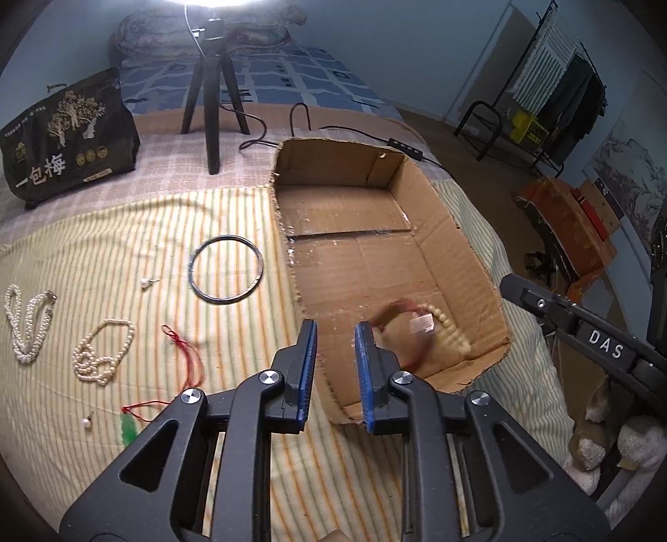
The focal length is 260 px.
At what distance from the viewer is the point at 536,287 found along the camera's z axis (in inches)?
5.08

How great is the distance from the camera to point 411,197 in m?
0.300

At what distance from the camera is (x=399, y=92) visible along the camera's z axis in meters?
1.500

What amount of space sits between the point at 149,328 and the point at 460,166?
5.197 feet

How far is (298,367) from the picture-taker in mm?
86

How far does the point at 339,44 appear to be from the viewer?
1.114 meters

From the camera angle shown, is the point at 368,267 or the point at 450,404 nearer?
the point at 450,404

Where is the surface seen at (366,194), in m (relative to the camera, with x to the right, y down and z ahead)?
(0.041, -0.087, 0.317)

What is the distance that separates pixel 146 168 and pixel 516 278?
0.415 metres

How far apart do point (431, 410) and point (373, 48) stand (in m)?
1.782

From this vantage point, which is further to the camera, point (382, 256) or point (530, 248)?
point (530, 248)

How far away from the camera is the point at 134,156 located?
25.5 cm

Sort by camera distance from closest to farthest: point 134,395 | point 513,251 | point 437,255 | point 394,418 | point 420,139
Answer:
point 394,418, point 134,395, point 437,255, point 420,139, point 513,251

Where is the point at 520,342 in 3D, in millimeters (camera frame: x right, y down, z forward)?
(246, 105, 261)

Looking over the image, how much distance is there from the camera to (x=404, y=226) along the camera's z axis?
0.991 feet

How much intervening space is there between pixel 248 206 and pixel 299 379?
0.738 ft

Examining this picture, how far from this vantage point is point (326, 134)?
39.9 cm

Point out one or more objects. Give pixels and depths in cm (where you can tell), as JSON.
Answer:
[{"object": "ring light tripod", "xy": [213, 96]}, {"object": "green pendant", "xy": [129, 429]}, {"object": "dark bangle", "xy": [226, 268]}, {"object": "open cardboard box", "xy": [438, 217], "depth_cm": 26.4}, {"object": "cream bead bracelet", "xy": [452, 336]}, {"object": "black snack bag", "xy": [67, 138]}]
